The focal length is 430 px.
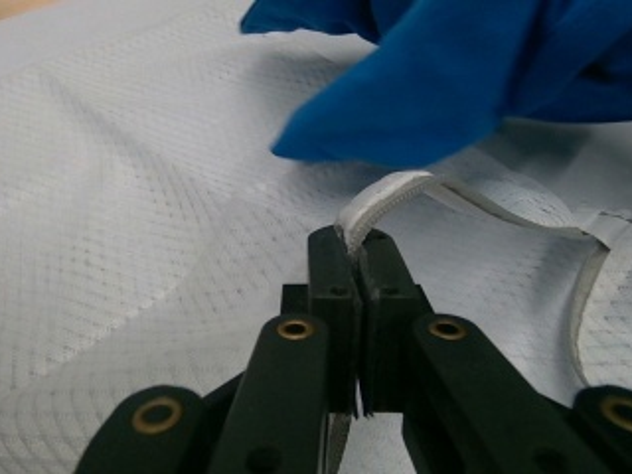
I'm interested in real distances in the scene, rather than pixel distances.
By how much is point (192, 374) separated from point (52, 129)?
0.170 meters

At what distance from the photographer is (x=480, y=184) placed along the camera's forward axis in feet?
0.753

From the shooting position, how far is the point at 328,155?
199 millimetres

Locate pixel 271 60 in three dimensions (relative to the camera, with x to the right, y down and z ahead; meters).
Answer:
(-0.031, -0.122, 0.293)

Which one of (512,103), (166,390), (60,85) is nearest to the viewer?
(166,390)

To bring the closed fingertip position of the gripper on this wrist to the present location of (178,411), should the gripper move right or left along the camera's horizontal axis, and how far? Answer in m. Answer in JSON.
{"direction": "left", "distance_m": 0.024}

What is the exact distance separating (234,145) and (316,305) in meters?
0.176

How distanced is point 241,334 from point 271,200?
7.3cm

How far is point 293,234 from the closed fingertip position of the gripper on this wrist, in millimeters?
91

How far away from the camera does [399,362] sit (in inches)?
3.13

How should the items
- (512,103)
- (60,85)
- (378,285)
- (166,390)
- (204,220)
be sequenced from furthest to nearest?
(60,85) > (204,220) > (512,103) > (378,285) > (166,390)

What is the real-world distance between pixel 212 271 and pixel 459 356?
138 mm

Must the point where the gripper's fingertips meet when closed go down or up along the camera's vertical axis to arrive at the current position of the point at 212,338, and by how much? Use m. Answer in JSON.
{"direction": "down", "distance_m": 0.032}

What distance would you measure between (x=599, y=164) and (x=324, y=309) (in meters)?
0.235

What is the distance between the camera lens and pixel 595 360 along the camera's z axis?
0.172 m

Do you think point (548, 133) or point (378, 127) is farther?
point (548, 133)

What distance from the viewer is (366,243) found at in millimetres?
106

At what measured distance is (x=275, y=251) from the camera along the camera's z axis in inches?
7.68

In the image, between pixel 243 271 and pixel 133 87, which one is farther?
pixel 133 87

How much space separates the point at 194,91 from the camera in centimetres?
26.6

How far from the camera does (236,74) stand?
28.0 cm

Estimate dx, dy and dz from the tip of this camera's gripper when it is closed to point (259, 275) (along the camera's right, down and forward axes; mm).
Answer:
(-31, 9, 73)

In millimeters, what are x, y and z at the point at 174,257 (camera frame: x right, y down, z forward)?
(-63, 9, 189)

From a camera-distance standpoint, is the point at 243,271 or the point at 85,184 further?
the point at 85,184

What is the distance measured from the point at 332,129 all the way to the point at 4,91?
21.1 cm

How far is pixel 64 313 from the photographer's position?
0.168 metres

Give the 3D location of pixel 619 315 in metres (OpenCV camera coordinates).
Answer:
(0.127, 0.033, 0.183)
